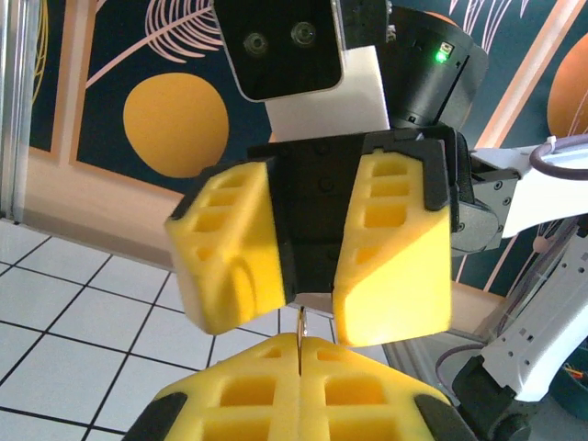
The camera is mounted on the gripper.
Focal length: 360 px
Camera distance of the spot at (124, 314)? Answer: Seen from the camera, the spot at (124, 314) lies at a depth of 0.507 meters.
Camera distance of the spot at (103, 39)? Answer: Seen from the camera, the spot at (103, 39) lies at a depth of 0.558 meters.
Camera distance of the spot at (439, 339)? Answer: Seen from the camera, the spot at (439, 339) lies at a depth of 0.752 meters.
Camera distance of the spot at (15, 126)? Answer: Seen from the camera, the spot at (15, 126) lies at a depth of 0.587 meters.
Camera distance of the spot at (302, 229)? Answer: Seen from the camera, the spot at (302, 229) lies at a depth of 0.158 meters.
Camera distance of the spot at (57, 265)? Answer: Seen from the camera, the spot at (57, 265) lies at a depth of 0.543 meters.
